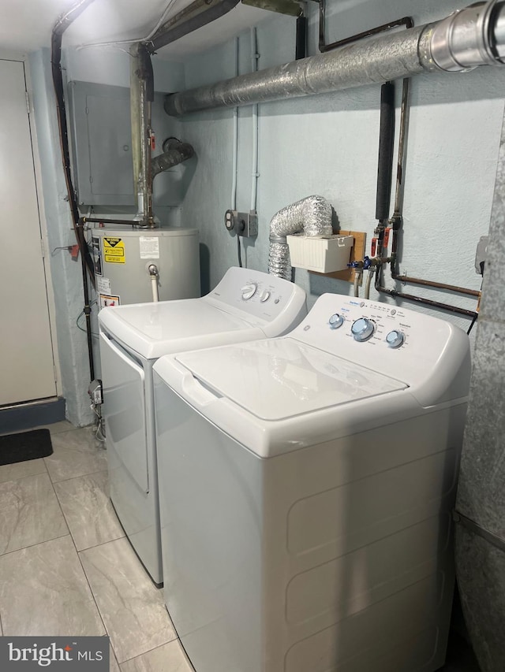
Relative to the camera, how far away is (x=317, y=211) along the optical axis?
2000 mm

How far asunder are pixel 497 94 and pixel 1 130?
2553mm

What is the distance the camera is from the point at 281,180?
2.37 meters

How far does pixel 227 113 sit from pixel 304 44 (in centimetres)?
71

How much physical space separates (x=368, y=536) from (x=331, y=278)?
1.13m

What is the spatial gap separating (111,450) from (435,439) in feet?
4.80

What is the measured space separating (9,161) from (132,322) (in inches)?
63.1

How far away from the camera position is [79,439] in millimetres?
3082

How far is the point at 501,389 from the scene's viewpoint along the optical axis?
3.58 feet

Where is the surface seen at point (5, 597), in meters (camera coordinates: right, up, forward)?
(-0.92, -0.98, 1.91)

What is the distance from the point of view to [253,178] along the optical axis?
8.31 feet

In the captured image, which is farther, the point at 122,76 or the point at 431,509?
the point at 122,76

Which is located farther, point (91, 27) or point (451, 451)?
point (91, 27)

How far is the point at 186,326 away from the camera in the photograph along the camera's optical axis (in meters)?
1.96

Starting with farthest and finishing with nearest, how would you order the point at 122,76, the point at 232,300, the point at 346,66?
the point at 122,76 → the point at 232,300 → the point at 346,66

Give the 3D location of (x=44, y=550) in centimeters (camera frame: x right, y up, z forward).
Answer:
(-88, -91, 216)

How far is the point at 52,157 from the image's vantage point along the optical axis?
110 inches

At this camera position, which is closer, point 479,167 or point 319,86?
point 479,167

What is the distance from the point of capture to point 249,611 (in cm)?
121

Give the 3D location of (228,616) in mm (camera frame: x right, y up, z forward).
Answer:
(-63, -730, 1323)

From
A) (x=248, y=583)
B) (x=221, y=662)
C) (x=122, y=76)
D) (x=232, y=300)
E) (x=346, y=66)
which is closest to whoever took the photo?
(x=248, y=583)

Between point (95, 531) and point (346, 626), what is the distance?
53.1 inches

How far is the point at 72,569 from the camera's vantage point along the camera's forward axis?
2.05 meters
